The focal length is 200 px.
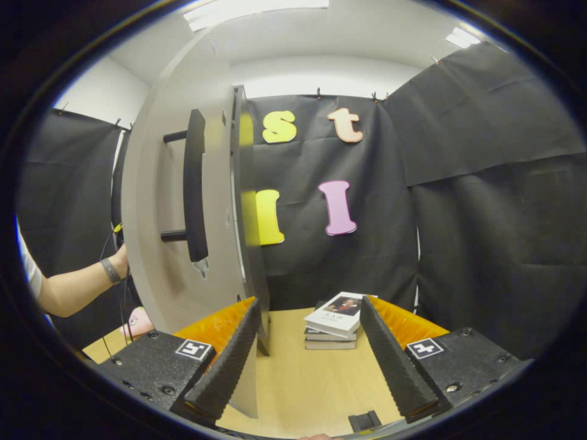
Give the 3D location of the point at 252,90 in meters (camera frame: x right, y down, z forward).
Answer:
(-0.309, -1.025, 1.068)

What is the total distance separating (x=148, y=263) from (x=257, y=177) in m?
0.94

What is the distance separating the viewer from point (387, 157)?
937 millimetres

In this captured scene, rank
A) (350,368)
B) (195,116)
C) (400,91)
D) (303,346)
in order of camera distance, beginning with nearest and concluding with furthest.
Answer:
1. (195,116)
2. (350,368)
3. (303,346)
4. (400,91)

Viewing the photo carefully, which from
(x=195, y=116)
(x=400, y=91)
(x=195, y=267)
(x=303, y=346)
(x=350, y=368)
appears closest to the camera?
(x=195, y=116)

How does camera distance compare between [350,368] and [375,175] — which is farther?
[375,175]

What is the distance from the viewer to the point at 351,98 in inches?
39.19

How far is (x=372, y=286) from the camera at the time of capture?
959 millimetres

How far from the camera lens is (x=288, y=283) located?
981 mm

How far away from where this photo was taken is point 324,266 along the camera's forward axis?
972mm

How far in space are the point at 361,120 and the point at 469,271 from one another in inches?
42.39

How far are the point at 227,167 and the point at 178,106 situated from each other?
0.975ft

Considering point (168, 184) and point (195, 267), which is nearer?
point (168, 184)

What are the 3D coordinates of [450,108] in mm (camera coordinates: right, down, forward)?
(668, -569, 506)

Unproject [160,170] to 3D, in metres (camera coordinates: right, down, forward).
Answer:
(-0.117, -0.050, 0.137)

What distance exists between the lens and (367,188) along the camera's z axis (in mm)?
955

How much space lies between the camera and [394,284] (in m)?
0.94

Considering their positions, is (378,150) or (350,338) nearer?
(350,338)

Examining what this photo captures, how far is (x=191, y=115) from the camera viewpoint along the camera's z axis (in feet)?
0.43

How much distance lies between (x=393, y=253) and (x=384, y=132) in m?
0.79

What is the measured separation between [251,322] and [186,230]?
0.09 m

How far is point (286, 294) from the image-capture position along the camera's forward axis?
3.223 feet

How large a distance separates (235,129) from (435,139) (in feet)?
2.77
